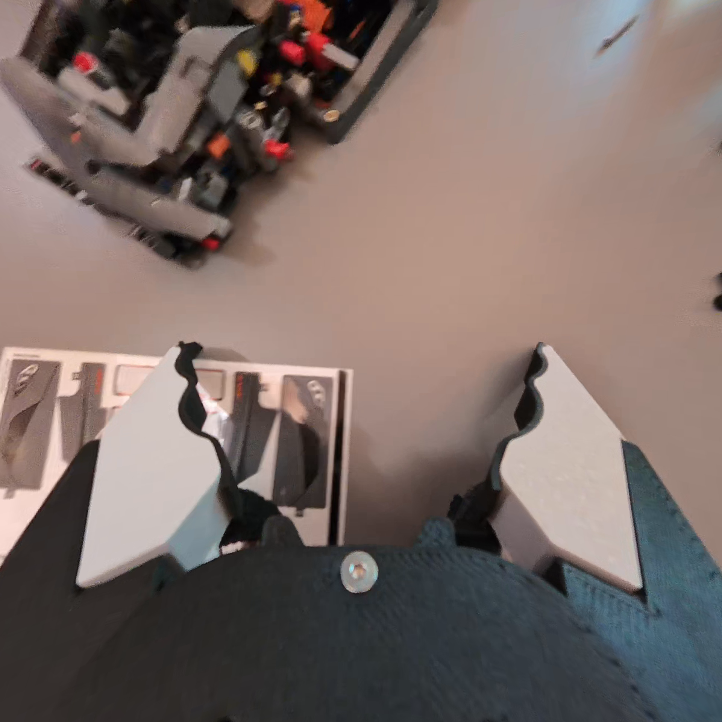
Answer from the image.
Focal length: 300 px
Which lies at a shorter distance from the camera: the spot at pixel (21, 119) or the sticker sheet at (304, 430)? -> The sticker sheet at (304, 430)
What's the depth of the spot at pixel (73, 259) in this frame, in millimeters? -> 145 mm
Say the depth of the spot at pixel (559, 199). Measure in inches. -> 5.8 in
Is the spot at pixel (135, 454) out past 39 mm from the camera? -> Yep
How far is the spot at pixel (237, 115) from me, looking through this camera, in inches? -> 4.9 in
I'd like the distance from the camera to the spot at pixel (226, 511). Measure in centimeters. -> 7.0 cm
